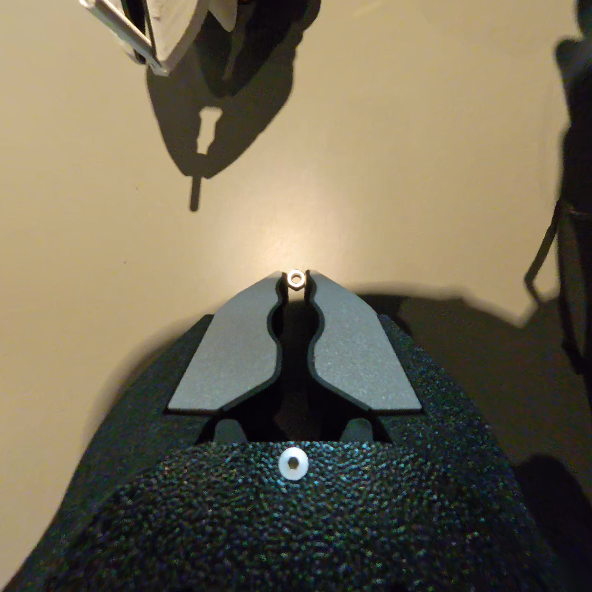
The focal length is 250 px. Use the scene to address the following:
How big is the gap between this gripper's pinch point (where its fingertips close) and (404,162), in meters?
0.103

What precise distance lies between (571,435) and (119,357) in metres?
0.253

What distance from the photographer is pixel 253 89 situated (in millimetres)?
162

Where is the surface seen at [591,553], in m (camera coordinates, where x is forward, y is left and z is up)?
(0.130, -0.154, -0.135)

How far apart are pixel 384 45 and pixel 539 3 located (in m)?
0.120

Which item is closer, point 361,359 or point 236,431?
point 236,431

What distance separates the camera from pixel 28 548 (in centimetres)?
12.2

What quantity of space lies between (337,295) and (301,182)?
0.085 m

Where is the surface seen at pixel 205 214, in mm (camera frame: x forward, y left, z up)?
(149, 55, 49)

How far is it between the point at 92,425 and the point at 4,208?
0.446ft

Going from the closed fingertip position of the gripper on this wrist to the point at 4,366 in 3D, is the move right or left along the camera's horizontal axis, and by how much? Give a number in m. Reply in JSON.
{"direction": "left", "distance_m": 0.156}

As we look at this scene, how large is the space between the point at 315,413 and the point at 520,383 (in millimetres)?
118

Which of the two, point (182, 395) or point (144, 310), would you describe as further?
point (144, 310)

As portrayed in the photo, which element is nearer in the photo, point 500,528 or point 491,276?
point 500,528

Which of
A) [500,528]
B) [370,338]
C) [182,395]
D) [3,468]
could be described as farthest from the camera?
[3,468]

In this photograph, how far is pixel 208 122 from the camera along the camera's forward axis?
0.158 metres

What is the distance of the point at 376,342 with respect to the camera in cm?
8.5

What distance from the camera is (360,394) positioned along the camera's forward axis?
0.222 feet

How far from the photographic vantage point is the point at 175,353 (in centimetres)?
7.9

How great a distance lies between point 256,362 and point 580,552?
204 millimetres

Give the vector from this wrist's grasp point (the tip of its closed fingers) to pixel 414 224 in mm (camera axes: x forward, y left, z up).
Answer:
(9, -73, 34)

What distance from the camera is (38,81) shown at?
0.157m

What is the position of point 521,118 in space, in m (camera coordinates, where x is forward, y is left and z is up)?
(0.165, -0.150, 0.117)

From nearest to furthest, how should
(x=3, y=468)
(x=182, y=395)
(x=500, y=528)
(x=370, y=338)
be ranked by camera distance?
(x=500, y=528) → (x=182, y=395) → (x=370, y=338) → (x=3, y=468)

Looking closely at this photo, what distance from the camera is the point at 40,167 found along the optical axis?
150 mm

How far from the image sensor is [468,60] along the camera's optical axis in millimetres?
170

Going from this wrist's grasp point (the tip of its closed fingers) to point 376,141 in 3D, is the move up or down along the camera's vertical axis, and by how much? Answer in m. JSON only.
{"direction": "up", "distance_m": 0.090}
